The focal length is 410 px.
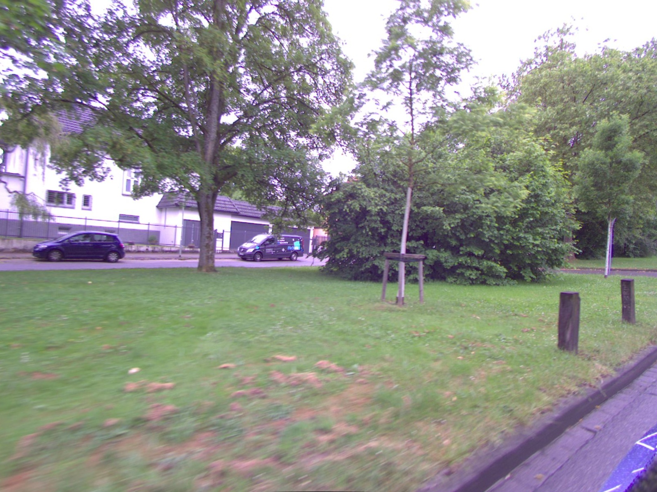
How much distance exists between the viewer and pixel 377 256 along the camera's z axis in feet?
49.1

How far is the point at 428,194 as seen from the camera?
51.6 ft

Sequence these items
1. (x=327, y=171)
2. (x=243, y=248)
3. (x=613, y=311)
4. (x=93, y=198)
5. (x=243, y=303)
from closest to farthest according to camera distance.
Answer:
(x=243, y=303), (x=613, y=311), (x=327, y=171), (x=243, y=248), (x=93, y=198)

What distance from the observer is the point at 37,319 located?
5.79 metres

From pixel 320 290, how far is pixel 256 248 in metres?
18.3

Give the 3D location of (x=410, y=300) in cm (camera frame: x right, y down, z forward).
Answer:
(171, 110, 855)

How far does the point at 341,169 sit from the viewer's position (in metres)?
18.0

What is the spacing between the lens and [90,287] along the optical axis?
366 inches

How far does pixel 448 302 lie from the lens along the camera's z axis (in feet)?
28.5

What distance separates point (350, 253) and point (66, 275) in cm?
1010

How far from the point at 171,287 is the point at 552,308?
8544mm

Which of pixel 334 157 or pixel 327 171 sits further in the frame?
pixel 334 157

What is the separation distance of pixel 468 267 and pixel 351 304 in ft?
26.1

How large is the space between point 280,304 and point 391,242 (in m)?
10.4

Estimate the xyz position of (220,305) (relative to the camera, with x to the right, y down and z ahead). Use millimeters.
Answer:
(-1936, 1023, 7276)

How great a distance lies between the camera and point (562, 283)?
48.8ft

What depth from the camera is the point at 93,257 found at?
820 inches

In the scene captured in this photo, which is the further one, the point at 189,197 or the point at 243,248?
the point at 243,248

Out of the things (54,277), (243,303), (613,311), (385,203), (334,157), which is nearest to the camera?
(243,303)

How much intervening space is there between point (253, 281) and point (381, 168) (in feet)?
20.7

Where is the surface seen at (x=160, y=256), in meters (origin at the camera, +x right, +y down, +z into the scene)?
(-10.55, 0.62, 25.48)

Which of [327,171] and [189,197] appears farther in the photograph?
[327,171]

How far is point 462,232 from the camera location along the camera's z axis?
48.1 feet
